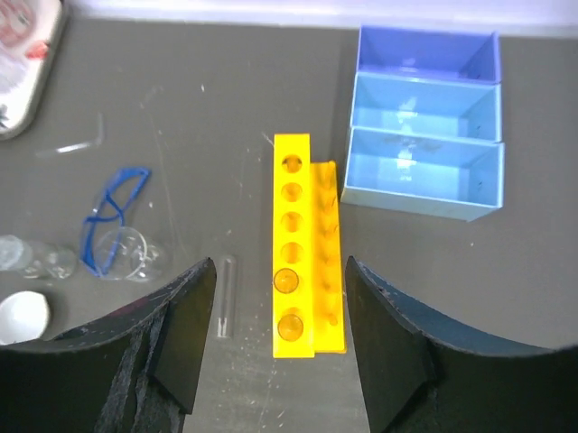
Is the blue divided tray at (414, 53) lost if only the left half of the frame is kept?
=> Yes
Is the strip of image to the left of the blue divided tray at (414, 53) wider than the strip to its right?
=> Yes
